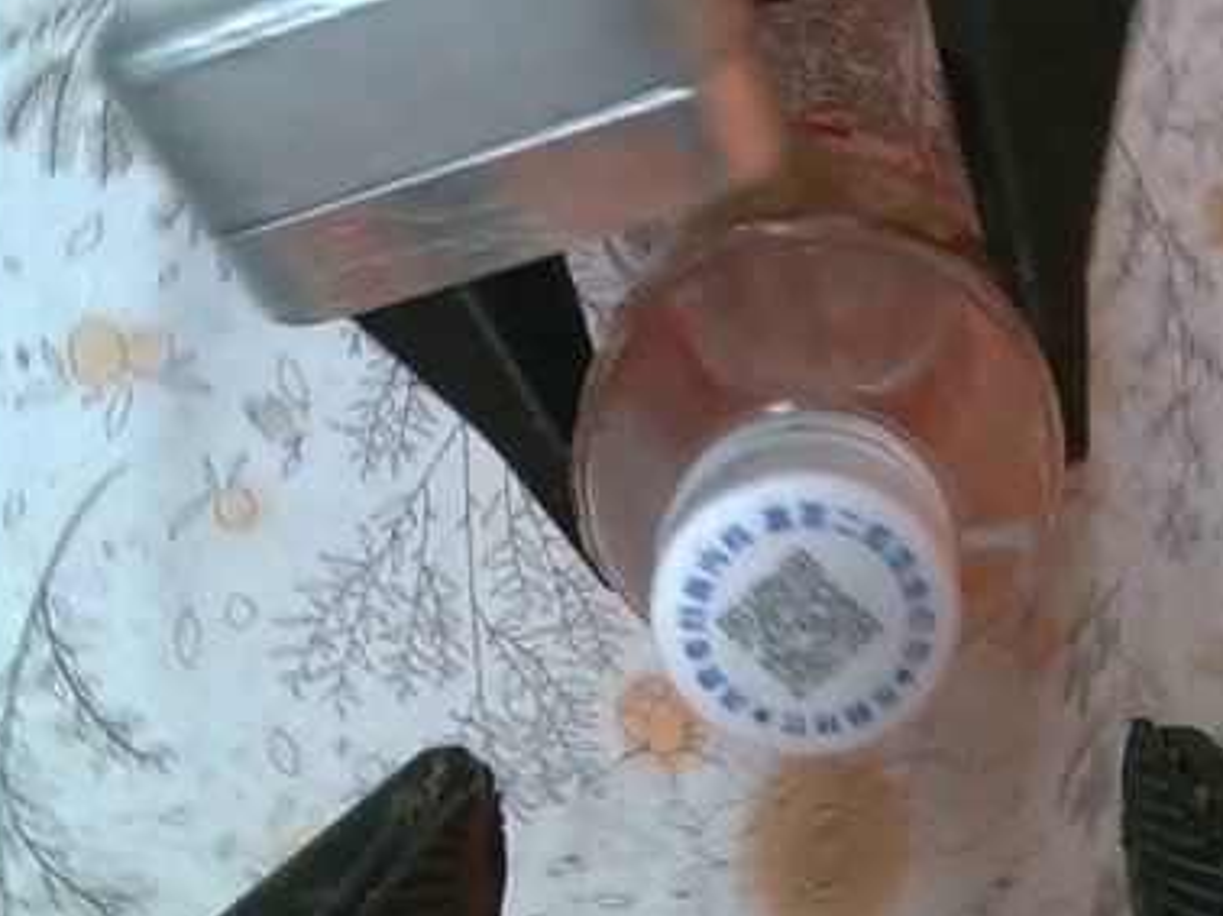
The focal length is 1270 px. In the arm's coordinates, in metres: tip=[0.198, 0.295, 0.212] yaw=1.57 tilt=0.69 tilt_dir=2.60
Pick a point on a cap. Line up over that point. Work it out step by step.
Cap: pixel (804, 613)
Going straight down, the gripper lands at: (701, 738)
Offset right in the image: about 0.007 m
Offset up in the image: about 0.012 m
Image right, in the arm's axes = (cos(yaw), sin(yaw)) = (cos(1.57), sin(1.57)) = (0.001, 1.000)
Image up, in the arm's axes = (-sin(yaw), cos(yaw)) = (-1.000, 0.001)
Move = offset right * image right + offset up * image up = 0.007 * (0.001, 1.000) + 0.012 * (-1.000, 0.001) = (-0.012, 0.007) m
Target = tip + move = (0.198, 0.295) + (-0.012, 0.007) = (0.186, 0.302) m
Length of the move = sqrt((-0.012)^2 + 0.007^2) = 0.014 m
Lined up before moving (within 0.02 m)? 0.014 < 0.02, so yes
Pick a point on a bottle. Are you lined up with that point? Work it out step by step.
Bottle: pixel (975, 409)
Going straight down, the gripper lands at: (701, 738)
Offset right in the image: about 0.043 m
Offset up in the image: about 0.034 m
Image right, in the arm's axes = (cos(yaw), sin(yaw)) = (cos(1.57), sin(1.57)) = (0.001, 1.000)
Image up, in the arm's axes = (-sin(yaw), cos(yaw)) = (-1.000, 0.001)
Move = offset right * image right + offset up * image up = 0.043 * (0.001, 1.000) + 0.034 * (-1.000, 0.001) = (-0.034, 0.043) m
Target = tip + move = (0.198, 0.295) + (-0.034, 0.043) = (0.164, 0.338) m
Length of the move = sqrt((-0.034)^2 + 0.043^2) = 0.055 m
Lined up (within 0.02 m)? 0.055 >= 0.02, so no
